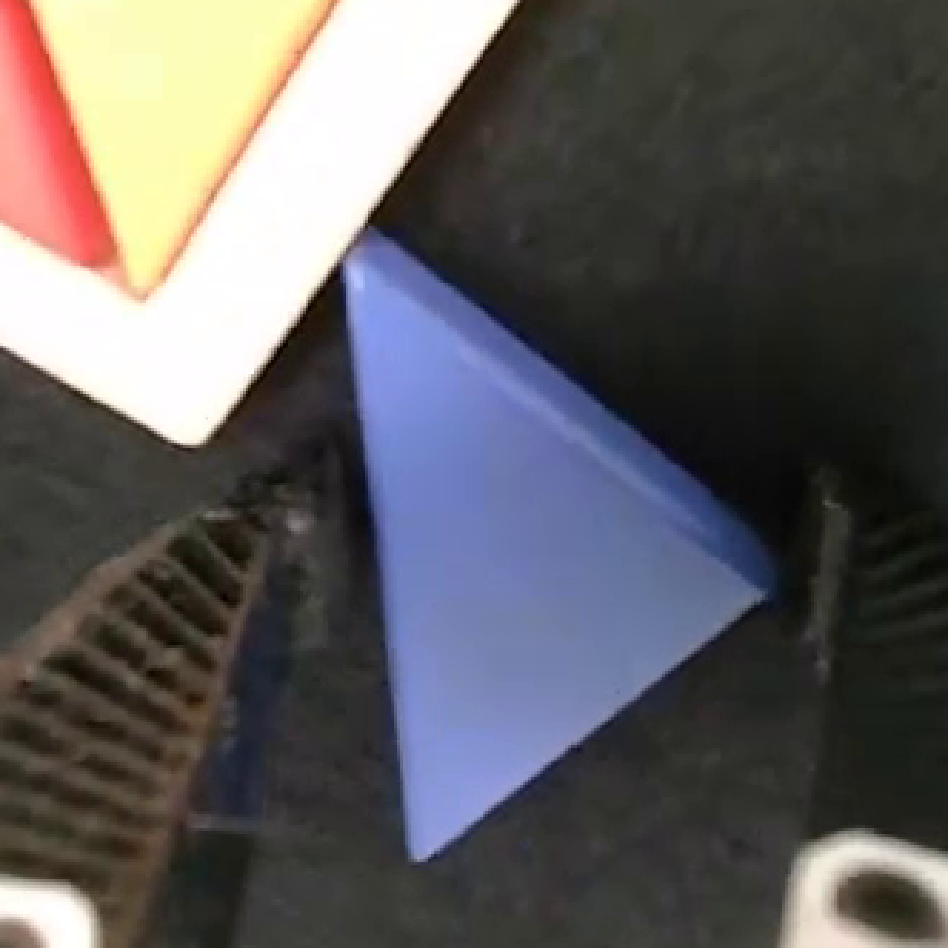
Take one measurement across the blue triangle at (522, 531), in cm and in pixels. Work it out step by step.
Physical span ≈ 3.0 cm
Opposite edges: (380, 548), (723, 509)
Span in the image = √((723 - 380)² + (548 - 509)²) = 345 px
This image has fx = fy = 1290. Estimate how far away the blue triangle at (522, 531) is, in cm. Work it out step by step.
Depth = focal length × physical span / span in the image = 1290 × 3.0 / 345 = 11.2 cm
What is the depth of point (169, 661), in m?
0.098
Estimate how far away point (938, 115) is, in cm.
10.0
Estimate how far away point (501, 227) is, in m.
0.106
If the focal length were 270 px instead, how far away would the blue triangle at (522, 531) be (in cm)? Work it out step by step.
Depth = focal length × physical span / span in the image = 270 × 3.0 / 345 = 2.3 cm
